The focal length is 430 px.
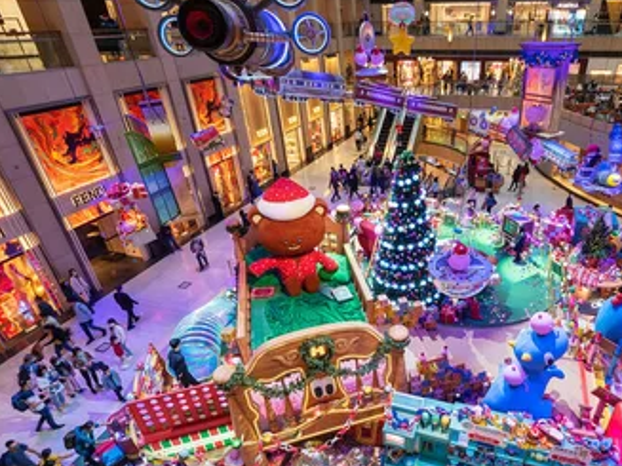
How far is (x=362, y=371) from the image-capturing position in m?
6.09

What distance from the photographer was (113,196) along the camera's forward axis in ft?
35.2

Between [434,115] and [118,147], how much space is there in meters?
8.79

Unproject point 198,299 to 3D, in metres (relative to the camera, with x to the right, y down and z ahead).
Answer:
(-2.74, 1.81, 12.02)

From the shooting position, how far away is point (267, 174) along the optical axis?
19.8 meters

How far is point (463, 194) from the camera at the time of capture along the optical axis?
14674 millimetres

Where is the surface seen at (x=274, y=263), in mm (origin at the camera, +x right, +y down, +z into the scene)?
(-596, 645, 8863)

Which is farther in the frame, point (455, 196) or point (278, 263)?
point (455, 196)

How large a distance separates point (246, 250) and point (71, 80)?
6264 millimetres

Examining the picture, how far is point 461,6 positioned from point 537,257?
73.1 feet

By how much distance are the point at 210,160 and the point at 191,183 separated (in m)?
1.19

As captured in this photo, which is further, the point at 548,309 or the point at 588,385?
the point at 548,309

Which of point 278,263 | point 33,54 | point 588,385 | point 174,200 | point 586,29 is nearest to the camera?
point 588,385

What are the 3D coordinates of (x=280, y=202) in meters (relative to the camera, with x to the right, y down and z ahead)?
(-0.45, -0.54, 8.52)

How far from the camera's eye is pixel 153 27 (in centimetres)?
1394

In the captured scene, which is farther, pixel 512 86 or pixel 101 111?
pixel 512 86

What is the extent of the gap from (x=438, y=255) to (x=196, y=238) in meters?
7.25

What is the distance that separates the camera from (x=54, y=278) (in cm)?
1187

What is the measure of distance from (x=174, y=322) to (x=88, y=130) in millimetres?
5419

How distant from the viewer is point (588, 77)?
20.3 meters

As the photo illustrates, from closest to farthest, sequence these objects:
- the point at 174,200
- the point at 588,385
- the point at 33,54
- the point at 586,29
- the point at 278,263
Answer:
the point at 588,385 → the point at 278,263 → the point at 33,54 → the point at 174,200 → the point at 586,29

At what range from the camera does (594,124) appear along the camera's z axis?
15.3 metres

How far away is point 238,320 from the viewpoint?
7842 millimetres
